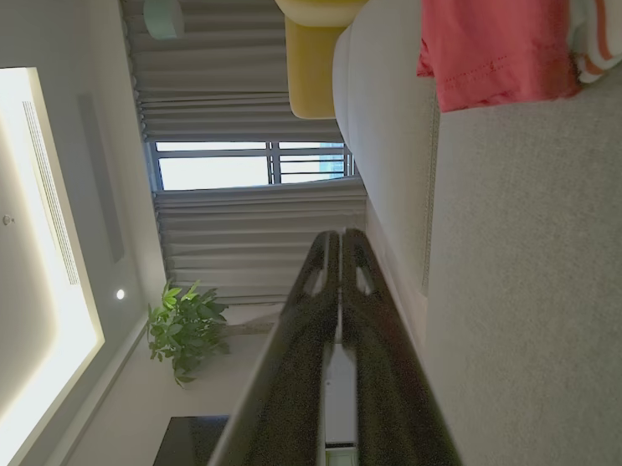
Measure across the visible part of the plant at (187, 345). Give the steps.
Real span ≈ 70.8 cm
Edge pixels: (184, 293), (190, 380)
Span in the image = √((190 − 184)² + (380 − 293)²) = 87 px
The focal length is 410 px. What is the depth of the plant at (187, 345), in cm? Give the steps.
Depth = focal length × real span / span in the image = 410 × 70.8 / 87 = 333.7 cm
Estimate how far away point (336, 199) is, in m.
3.989
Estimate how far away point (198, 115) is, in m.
3.674
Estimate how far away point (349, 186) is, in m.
3.928
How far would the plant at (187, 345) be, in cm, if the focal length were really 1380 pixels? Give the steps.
Depth = focal length × real span / span in the image = 1380 × 70.8 / 87 = 1123.0 cm
